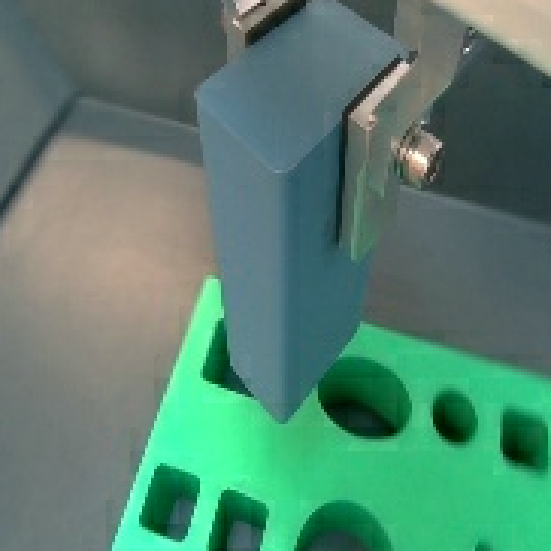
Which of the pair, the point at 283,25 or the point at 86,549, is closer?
the point at 283,25

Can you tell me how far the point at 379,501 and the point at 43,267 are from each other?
0.299m

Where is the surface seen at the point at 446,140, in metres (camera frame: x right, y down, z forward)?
(0.139, -0.082, 0.378)

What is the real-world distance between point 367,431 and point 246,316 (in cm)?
18.4

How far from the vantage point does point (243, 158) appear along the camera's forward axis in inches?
4.52

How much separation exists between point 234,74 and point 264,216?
28 millimetres

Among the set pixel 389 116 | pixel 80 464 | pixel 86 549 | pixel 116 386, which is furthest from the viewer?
pixel 116 386

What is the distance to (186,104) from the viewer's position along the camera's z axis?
0.448 metres

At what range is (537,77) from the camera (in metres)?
0.325

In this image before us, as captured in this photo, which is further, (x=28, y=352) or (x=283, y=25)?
(x=28, y=352)

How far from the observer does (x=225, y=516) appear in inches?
10.68

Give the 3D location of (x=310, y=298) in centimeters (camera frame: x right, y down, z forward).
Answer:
(1.1, 0.5, 14.8)

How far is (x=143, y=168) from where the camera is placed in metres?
0.436

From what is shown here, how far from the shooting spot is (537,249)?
1.246 ft

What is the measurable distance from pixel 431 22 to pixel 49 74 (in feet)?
1.521

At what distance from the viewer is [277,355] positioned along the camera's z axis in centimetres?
15.8

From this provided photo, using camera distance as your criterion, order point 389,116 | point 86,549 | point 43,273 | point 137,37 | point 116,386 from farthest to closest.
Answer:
1. point 137,37
2. point 43,273
3. point 116,386
4. point 86,549
5. point 389,116

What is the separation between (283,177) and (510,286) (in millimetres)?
317

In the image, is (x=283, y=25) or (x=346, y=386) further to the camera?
(x=346, y=386)

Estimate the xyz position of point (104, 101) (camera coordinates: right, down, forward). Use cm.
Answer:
(-17.2, -13.1, 47.9)

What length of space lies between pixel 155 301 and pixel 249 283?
0.243m

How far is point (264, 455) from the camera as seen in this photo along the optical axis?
26.5 cm

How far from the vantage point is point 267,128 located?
0.112 m
